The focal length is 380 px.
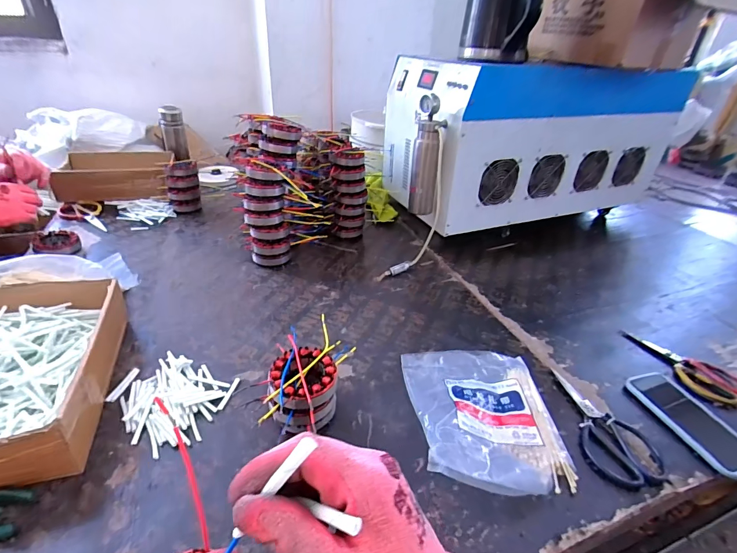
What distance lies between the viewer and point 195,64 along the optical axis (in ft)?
5.739

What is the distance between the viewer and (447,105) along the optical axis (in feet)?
2.816

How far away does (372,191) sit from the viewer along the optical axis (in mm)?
1126

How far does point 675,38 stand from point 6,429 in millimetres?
1440

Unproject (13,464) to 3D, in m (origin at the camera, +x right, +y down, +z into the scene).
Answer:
(-0.373, 0.198, 0.399)

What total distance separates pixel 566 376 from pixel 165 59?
6.488 feet

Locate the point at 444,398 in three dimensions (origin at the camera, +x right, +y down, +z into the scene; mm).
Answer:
(108, 172, 536)

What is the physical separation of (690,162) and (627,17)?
1421 millimetres

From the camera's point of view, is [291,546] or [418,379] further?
[418,379]

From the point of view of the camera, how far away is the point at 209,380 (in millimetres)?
579

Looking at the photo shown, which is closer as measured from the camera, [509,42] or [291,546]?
[291,546]

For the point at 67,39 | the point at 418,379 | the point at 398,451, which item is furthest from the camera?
the point at 67,39

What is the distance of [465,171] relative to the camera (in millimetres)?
894

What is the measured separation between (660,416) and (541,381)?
0.168 meters

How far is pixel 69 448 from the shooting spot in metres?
0.426

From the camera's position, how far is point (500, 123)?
2.834ft

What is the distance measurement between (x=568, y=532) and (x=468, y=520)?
0.371 ft

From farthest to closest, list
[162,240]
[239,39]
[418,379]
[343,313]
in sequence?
[239,39], [162,240], [343,313], [418,379]

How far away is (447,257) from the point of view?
95.2cm

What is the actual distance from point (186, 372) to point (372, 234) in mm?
646

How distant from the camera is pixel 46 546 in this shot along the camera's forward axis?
38.9 centimetres

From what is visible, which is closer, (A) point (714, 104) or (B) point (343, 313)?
(B) point (343, 313)

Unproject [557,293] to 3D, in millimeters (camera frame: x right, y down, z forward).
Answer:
(430, 38, 863)
